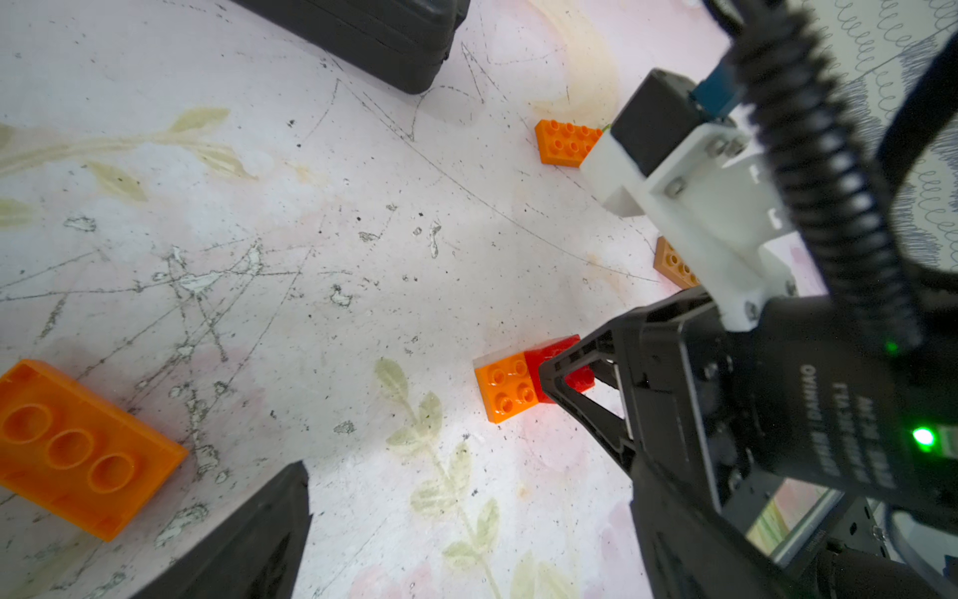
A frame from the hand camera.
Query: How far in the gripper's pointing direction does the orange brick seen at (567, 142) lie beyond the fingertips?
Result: 23.5 centimetres
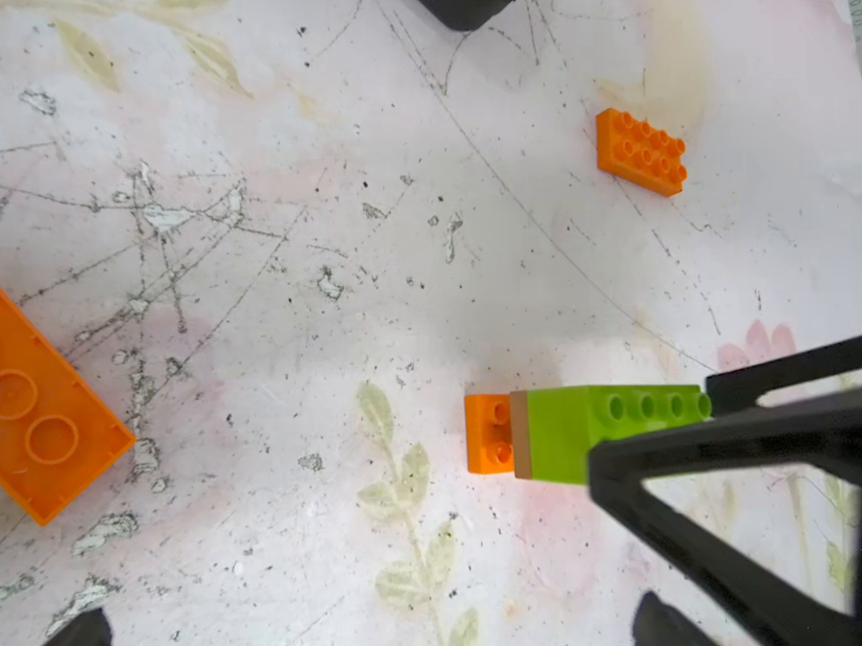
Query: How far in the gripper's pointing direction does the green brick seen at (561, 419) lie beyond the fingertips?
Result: 9.9 centimetres
